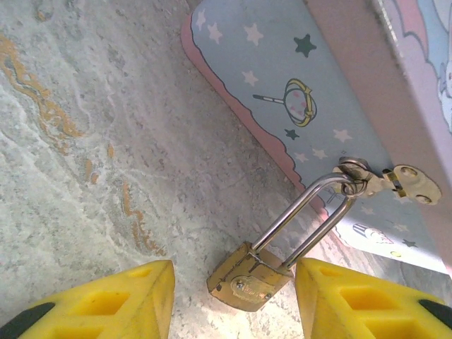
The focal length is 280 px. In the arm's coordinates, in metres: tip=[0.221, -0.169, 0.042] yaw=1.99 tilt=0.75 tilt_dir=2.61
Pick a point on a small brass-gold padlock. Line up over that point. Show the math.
Small brass-gold padlock: pixel (247, 279)
Where the gripper would land: (189, 250)
Gap right in the image ~ 0.016 m
Gap up in the image ~ -0.010 m
Image right, in the arm's axes = (cos(yaw), sin(yaw)) = (cos(1.99), sin(1.99)) = (-0.407, 0.913)
Image up, in the arm's axes = (-sin(yaw), cos(yaw)) = (-0.913, -0.407)
Move = gap right * image right + gap up * image up = 0.016 * (-0.407, 0.913) + (-0.010) * (-0.913, -0.407) = (0.003, 0.019) m
Goal = tip + move = (0.221, -0.169) + (0.003, 0.019) = (0.224, -0.150) m
Length of the move = sqrt(0.003**2 + 0.019**2) = 0.019 m
Lined up to begin with (within 0.02 m)? 0.019 < 0.02, so yes
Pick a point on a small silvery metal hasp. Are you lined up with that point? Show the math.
Small silvery metal hasp: pixel (395, 180)
Where the gripper would land: (189, 250)
Gap right in the image ~ 0.050 m
Gap up in the image ~ 0.031 m
Image right, in the arm's axes = (cos(yaw), sin(yaw)) = (cos(1.99), sin(1.99)) = (-0.407, 0.913)
Image up, in the arm's axes = (-sin(yaw), cos(yaw)) = (-0.913, -0.407)
Move = gap right * image right + gap up * image up = 0.050 * (-0.407, 0.913) + 0.031 * (-0.913, -0.407) = (-0.049, 0.033) m
Goal = tip + move = (0.221, -0.169) + (-0.049, 0.033) = (0.172, -0.136) m
Length of the move = sqrt((-0.049)**2 + 0.033**2) = 0.059 m
Lined up (within 0.02 m)? 0.059 >= 0.02, so no
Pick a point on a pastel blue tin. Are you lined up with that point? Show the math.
Pastel blue tin: pixel (282, 78)
Where the gripper would land: (189, 250)
Gap right in the image ~ 0.014 m
Gap up in the image ~ 0.065 m
Image right, in the arm's axes = (cos(yaw), sin(yaw)) = (cos(1.99), sin(1.99)) = (-0.407, 0.913)
Image up, in the arm's axes = (-sin(yaw), cos(yaw)) = (-0.913, -0.407)
Move = gap right * image right + gap up * image up = 0.014 * (-0.407, 0.913) + 0.065 * (-0.913, -0.407) = (-0.065, -0.014) m
Goal = tip + move = (0.221, -0.169) + (-0.065, -0.014) = (0.156, -0.183) m
Length of the move = sqrt((-0.065)**2 + (-0.014)**2) = 0.066 m
Lined up (within 0.02 m)? 0.066 >= 0.02, so no
